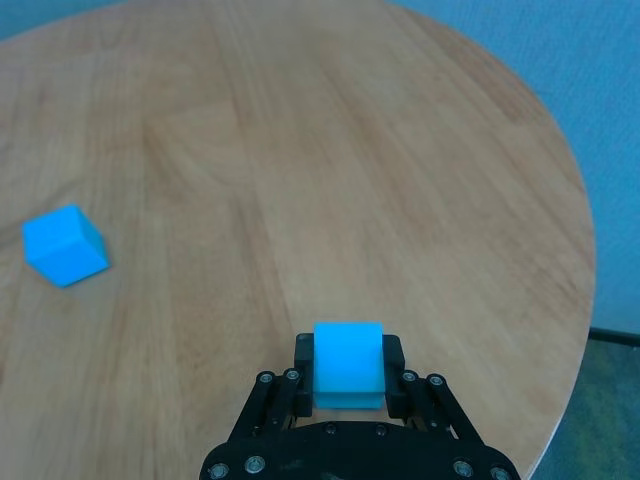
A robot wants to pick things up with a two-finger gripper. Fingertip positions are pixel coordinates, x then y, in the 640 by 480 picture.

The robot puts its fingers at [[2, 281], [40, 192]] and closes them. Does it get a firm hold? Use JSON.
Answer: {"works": false, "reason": "misses"}

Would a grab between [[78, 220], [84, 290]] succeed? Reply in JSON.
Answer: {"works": true}

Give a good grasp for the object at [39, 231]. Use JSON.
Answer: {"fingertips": [[31, 275], [119, 236]]}

